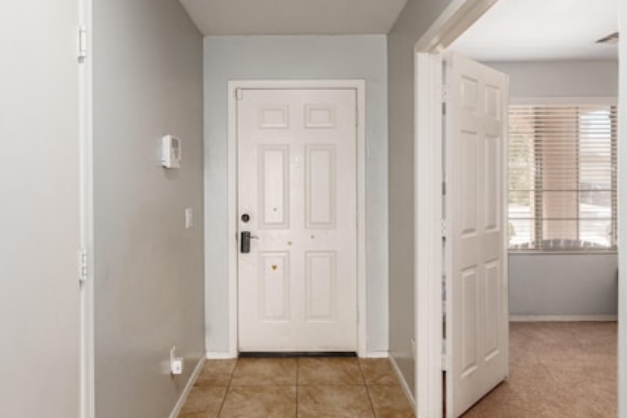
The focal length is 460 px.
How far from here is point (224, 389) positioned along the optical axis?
3.01 metres

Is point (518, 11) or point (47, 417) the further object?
point (518, 11)

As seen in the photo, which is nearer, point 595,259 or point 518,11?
point 518,11

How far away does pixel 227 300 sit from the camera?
3488mm

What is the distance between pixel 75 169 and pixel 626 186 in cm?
149

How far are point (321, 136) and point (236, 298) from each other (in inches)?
54.1

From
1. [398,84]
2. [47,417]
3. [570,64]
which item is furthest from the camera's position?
[570,64]

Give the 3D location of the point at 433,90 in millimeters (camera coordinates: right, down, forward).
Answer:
(641, -642, 2470)

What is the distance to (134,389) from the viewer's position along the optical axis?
6.56 feet

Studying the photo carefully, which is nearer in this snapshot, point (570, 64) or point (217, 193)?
point (217, 193)

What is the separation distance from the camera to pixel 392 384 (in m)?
3.09

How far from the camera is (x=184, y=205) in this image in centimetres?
285

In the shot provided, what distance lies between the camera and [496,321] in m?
2.97

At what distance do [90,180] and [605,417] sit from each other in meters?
2.95

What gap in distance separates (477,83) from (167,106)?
179 centimetres

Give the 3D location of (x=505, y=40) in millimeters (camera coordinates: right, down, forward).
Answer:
(1556, -1377, 3724)

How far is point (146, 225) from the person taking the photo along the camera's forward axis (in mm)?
2132

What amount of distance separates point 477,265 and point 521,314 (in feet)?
6.79

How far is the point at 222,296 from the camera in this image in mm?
3492

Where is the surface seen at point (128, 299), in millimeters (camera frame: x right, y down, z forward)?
(-767, 370, 1919)

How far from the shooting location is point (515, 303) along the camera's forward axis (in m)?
4.43

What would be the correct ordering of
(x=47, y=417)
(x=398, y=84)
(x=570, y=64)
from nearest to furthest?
1. (x=47, y=417)
2. (x=398, y=84)
3. (x=570, y=64)

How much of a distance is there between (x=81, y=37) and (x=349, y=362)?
109 inches
